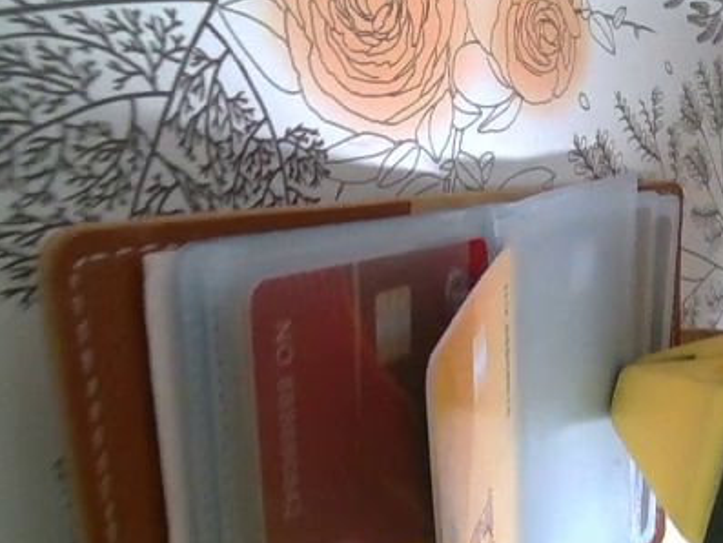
The direct distance between the orange card at [474, 416] and the red card at [341, 416] works out to 2.8 centimetres.
distance from the spot at pixel [645, 540] to the spot at pixel [46, 485] is roughly 15.6 centimetres
In the depth comparison of the spot at pixel [299, 423] and the orange card at [474, 416], the closer one is the spot at pixel [299, 423].
Looking at the red card at [341, 416] and the spot at pixel [645, 540], what sits nearer the lens is the red card at [341, 416].
The distance from the camera to the spot at pixel [587, 201] comes out to 14.7 centimetres.
The 3D distance between the spot at pixel [337, 370] and the spot at pixel [299, 423] comes to 0.9 centimetres.
The depth of the spot at pixel [337, 370] is 9.9 centimetres.
The segment joining the spot at pixel [503, 159] and the spot at pixel [587, 201] has a length of 2.2 centimetres.
